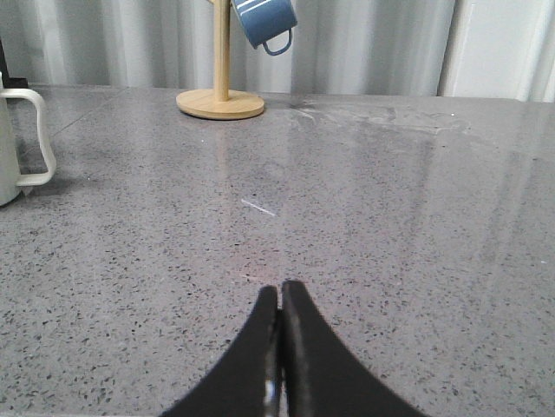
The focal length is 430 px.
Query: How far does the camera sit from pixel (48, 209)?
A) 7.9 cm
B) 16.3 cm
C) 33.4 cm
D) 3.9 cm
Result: C
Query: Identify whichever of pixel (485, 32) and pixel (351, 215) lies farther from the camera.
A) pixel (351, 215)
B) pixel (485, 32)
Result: B
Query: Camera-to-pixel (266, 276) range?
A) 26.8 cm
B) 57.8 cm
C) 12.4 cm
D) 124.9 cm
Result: A
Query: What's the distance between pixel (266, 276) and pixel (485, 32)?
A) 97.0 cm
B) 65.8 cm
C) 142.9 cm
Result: B
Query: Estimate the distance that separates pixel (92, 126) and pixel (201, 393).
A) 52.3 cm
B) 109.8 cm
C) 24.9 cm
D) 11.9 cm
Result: A
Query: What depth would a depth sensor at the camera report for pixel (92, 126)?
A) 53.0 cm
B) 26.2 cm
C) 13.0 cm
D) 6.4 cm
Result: A
